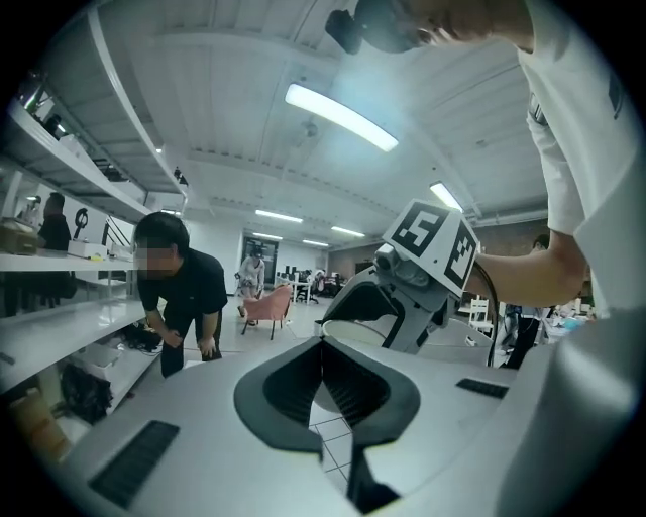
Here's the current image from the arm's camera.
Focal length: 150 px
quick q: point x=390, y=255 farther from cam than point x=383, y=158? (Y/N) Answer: N.
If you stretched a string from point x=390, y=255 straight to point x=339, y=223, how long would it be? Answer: Roughly 16.4 feet.
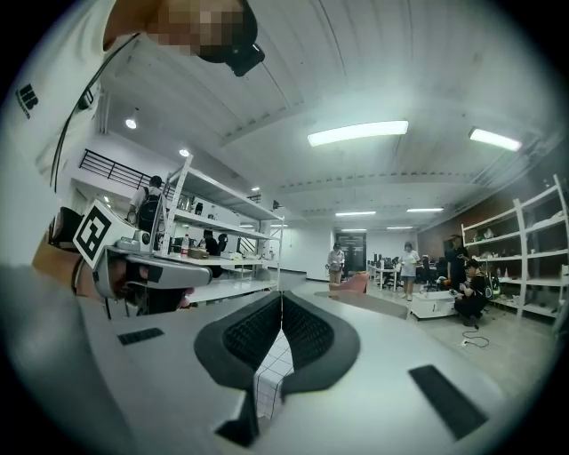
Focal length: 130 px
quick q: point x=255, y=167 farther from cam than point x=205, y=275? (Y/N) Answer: Y.
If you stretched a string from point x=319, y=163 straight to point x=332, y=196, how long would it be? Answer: Roughly 5.3 feet.
